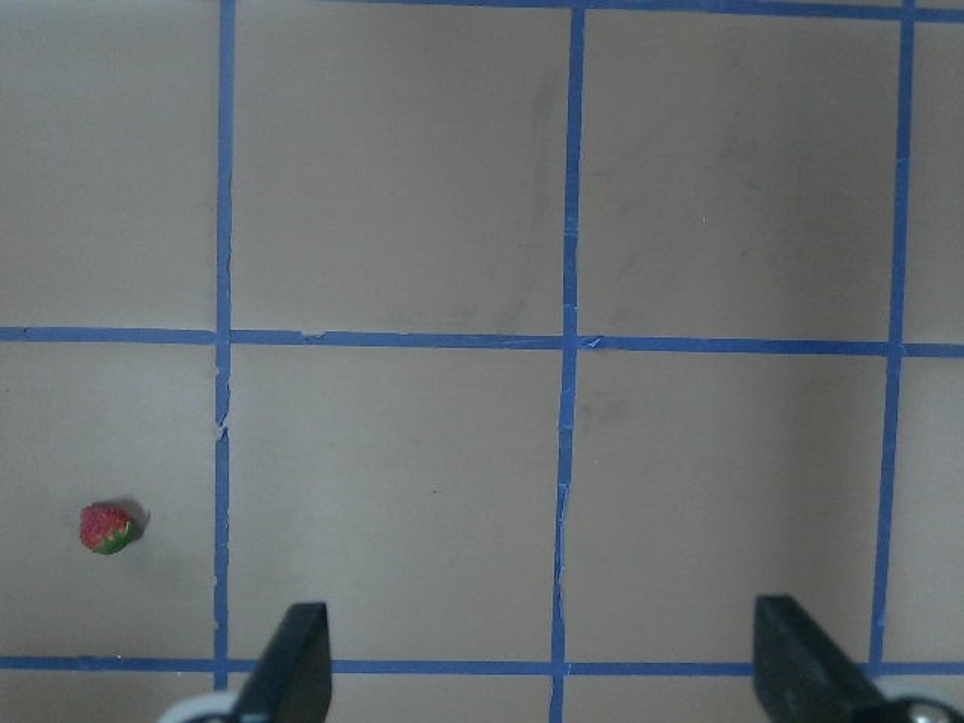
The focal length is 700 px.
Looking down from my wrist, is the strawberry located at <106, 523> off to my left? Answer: Yes
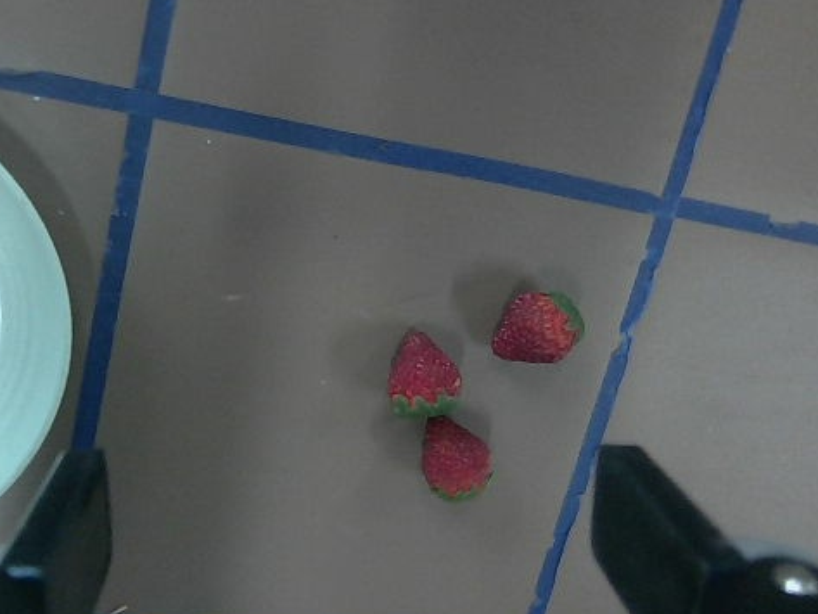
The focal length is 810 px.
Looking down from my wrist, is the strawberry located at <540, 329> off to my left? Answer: No
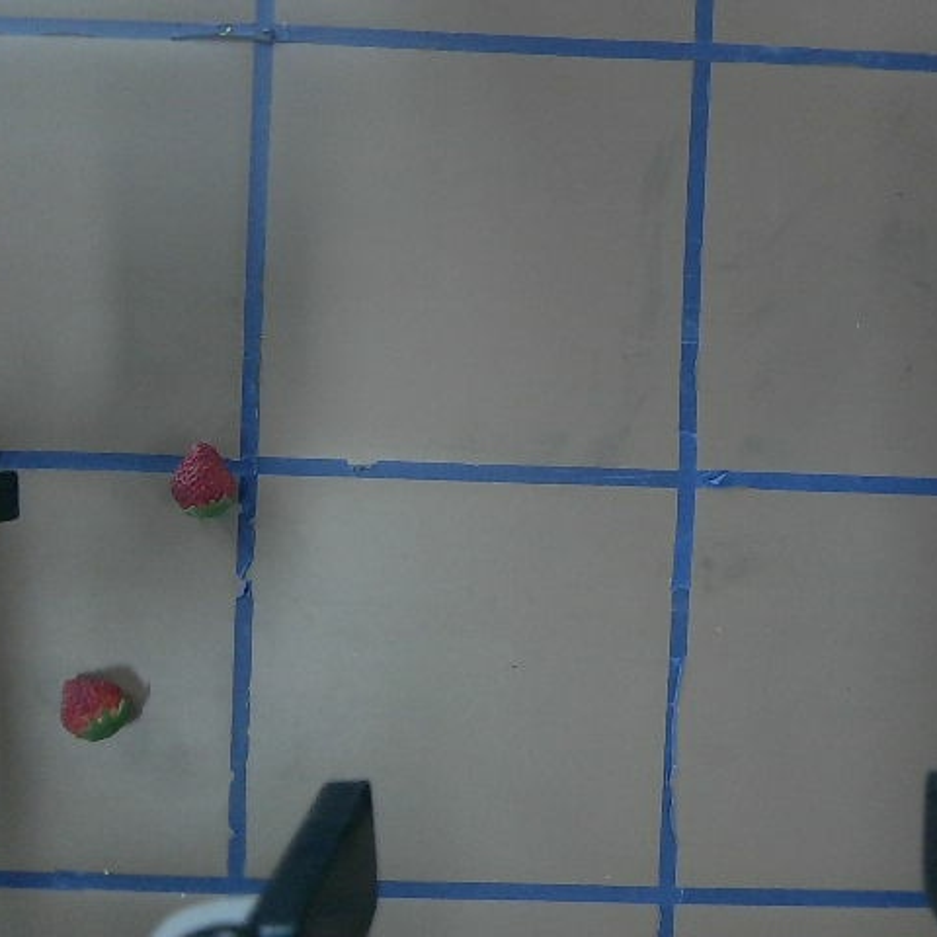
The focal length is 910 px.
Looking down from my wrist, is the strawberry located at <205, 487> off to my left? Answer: Yes
